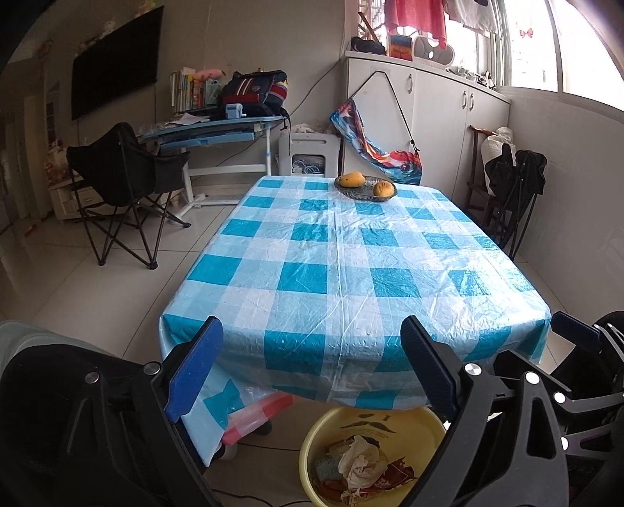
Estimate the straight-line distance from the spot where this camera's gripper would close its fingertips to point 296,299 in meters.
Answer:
0.116

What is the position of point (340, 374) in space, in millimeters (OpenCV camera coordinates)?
(30, 122, 219)

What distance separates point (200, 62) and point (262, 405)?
1905 mm

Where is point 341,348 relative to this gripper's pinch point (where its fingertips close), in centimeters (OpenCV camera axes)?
(2.7, 4.9, 6.9)

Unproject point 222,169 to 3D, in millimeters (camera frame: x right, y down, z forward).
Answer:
(-562, -540, 1406)

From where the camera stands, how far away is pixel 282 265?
0.295 metres

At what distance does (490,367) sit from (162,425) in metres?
0.363

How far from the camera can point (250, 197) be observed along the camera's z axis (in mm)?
484

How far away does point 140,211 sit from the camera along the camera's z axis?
138.3cm

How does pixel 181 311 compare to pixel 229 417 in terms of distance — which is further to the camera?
pixel 229 417

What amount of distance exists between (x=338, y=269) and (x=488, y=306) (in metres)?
0.198

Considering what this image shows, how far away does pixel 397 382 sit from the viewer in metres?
0.236

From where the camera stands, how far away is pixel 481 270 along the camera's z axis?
29.1cm

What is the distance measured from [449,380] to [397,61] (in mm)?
1533

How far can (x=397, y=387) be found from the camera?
9.67 inches

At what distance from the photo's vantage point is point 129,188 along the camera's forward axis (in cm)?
73.7

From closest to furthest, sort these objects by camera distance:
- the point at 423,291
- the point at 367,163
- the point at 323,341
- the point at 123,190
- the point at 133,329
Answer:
the point at 323,341 < the point at 423,291 < the point at 133,329 < the point at 123,190 < the point at 367,163

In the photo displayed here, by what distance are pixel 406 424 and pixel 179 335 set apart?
0.382 meters

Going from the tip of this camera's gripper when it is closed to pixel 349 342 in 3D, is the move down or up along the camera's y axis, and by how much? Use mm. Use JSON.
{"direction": "down", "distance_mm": 44}

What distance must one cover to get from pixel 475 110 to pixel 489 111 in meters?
0.120

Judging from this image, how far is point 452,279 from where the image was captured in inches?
10.83

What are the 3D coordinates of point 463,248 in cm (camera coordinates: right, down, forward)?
(25.4, -0.9, 34.1)

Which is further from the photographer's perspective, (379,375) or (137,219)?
(137,219)

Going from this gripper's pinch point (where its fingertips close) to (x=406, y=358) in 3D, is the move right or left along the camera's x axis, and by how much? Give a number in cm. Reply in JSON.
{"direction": "right", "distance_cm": 9.2}

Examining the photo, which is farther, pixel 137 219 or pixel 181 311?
pixel 137 219

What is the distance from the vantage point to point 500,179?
919mm

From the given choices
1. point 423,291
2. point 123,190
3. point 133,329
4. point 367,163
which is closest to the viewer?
point 423,291
